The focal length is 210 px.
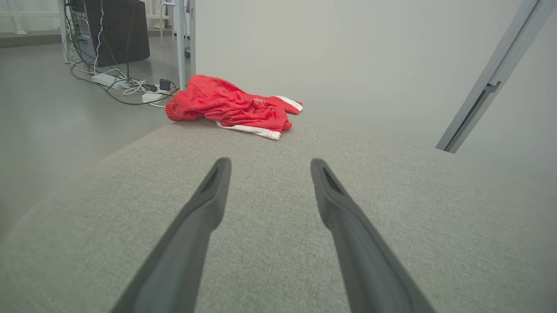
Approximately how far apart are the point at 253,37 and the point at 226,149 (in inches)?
24.70

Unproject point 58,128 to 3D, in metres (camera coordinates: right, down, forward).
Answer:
(-1.051, -0.096, 0.966)

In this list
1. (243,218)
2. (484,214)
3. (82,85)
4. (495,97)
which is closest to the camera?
(243,218)

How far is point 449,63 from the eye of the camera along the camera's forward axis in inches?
23.84

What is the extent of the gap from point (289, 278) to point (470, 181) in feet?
1.11

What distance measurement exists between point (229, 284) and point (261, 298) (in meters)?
0.03

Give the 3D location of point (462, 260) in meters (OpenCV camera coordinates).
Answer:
(0.183, 0.111, 0.203)

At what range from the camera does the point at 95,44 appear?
150.4 centimetres

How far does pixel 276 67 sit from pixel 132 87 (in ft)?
3.83

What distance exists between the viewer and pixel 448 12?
559 millimetres

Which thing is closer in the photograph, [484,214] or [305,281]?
[305,281]

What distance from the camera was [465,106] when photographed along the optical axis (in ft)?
2.08

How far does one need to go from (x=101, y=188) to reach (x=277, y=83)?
697 mm

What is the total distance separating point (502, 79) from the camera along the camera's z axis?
1.883 feet

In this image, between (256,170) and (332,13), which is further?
(332,13)

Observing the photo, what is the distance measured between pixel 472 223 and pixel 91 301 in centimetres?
38.0

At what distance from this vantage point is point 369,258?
6.0cm

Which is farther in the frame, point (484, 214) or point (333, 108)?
point (333, 108)

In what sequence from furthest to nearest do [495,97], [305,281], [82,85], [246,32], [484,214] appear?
[82,85] > [246,32] > [495,97] > [484,214] > [305,281]

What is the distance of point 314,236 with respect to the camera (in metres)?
0.21

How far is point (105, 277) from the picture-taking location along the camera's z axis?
15.7cm

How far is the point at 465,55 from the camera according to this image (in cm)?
58.4

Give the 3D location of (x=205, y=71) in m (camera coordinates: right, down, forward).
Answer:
(-0.322, -0.341, 0.934)
